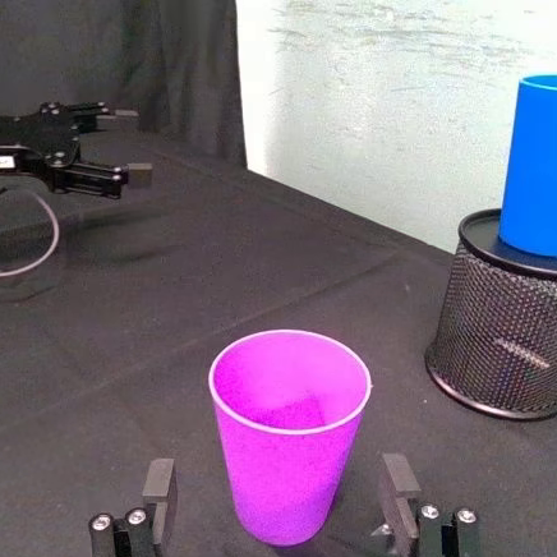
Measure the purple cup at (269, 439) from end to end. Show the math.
True size ~ 9.1 cm
Opposite edges: (241, 522), (307, 332)
Size in the image = sqrt((307 - 241)**2 + (522 - 332)**2) = 201 px
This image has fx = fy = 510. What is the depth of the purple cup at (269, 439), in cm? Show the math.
Depth = focal length * true size / size in the image = 510 * 9.1 / 201 = 23.1 cm
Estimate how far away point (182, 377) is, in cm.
32.6
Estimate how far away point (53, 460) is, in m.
0.268
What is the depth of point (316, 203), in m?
0.587
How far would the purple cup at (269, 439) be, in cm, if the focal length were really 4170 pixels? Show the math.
Depth = focal length * true size / size in the image = 4170 * 9.1 / 201 = 188.8 cm
